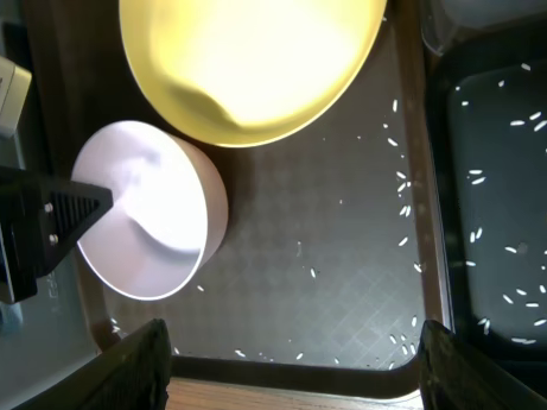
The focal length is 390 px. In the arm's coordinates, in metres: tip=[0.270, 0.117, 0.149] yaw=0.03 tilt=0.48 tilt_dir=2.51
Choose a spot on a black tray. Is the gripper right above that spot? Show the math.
Black tray: at (476, 143)
Going straight down, the gripper lands at: (387, 237)
Offset right in the picture ≈ 0.046 m
Offset up in the picture ≈ 0.058 m
Picture right, in the arm's axes = (cos(yaw), sin(yaw)) = (cos(0.03), sin(0.03)) = (1.000, 0.030)
Picture up, in the arm's axes = (-sin(yaw), cos(yaw)) = (-0.030, 1.000)
Move = offset right · picture right + offset up · picture up = 0.046 · (1.000, 0.030) + 0.058 · (-0.030, 1.000) = (0.044, 0.059) m
Target = tip + move = (0.270, 0.117) + (0.044, 0.059) = (0.314, 0.176) m
Length of the move = √(0.044² + 0.059²) = 0.074 m
Lined up (within 0.02 m)? 0.074 ≥ 0.02, so no
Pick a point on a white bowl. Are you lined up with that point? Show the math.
White bowl: at (146, 247)
Going straight down, the gripper lands at: (387, 237)
Offset right in the picture ≈ -0.185 m
Offset up in the picture ≈ -0.022 m
Picture right, in the arm's axes = (cos(yaw), sin(yaw)) = (cos(0.03), sin(0.03)) = (1.000, 0.030)
Picture up, in the arm's axes = (-sin(yaw), cos(yaw)) = (-0.030, 1.000)
Move = offset right · picture right + offset up · picture up = -0.185 · (1.000, 0.030) + (-0.022) · (-0.030, 1.000) = (-0.184, -0.028) m
Target = tip + move = (0.270, 0.117) + (-0.184, -0.028) = (0.086, 0.089) m
Length of the move = √((-0.184)² + (-0.028)²) = 0.186 m
Lined up (within 0.02 m)? 0.186 ≥ 0.02, so no
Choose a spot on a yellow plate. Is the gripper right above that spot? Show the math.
Yellow plate: at (243, 64)
Going straight down, the gripper lands at: (387, 237)
Offset right in the picture ≈ -0.098 m
Offset up in the picture ≈ 0.110 m
Picture right, in the arm's axes = (cos(yaw), sin(yaw)) = (cos(0.03), sin(0.03)) = (1.000, 0.030)
Picture up, in the arm's axes = (-sin(yaw), cos(yaw)) = (-0.030, 1.000)
Move = offset right · picture right + offset up · picture up = -0.098 · (1.000, 0.030) + 0.110 · (-0.030, 1.000) = (-0.101, 0.107) m
Target = tip + move = (0.270, 0.117) + (-0.101, 0.107) = (0.169, 0.224) m
Length of the move = √((-0.101)² + 0.107²) = 0.147 m
Lined up (within 0.02 m)? 0.147 ≥ 0.02, so no
